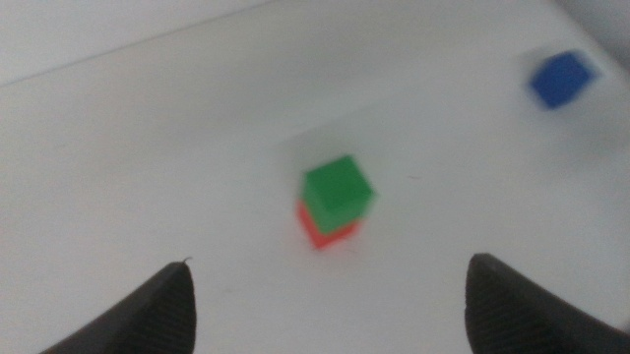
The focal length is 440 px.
<question>The spot occupied by the blue cube at [563, 77] is where the green cube at [338, 193] needs to end up; what move in the camera's left/right, up/down and forward/back directions gets it there? Use millimetres.</question>
<answer>right: 287, up: 140, forward: 152</answer>
<question>Does the green cube at [338, 193] come in wider than 150 mm? True or false?</question>
<answer>False</answer>
